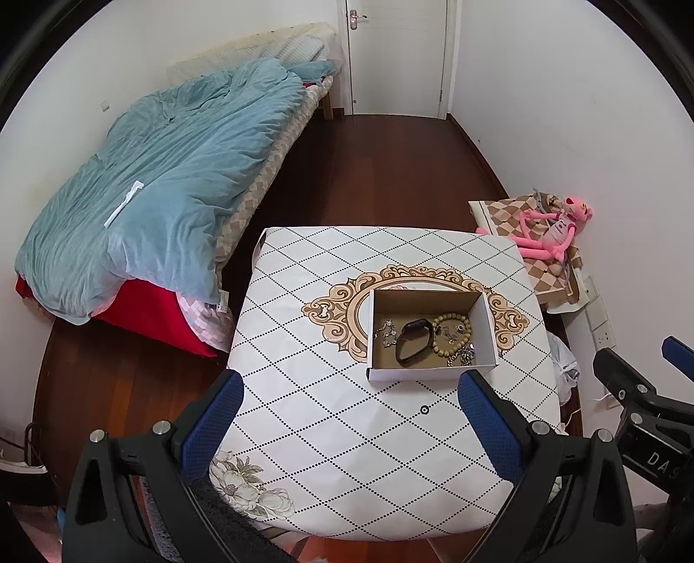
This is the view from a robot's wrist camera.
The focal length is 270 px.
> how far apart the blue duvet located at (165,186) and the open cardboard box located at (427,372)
Approximately 23.9 inches.
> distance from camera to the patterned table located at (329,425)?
Approximately 13.7 inches.
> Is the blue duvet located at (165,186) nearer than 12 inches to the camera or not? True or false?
False.
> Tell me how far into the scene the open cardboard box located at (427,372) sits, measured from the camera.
Approximately 12.9 inches.
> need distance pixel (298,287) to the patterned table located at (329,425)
Approximately 9.8 inches.
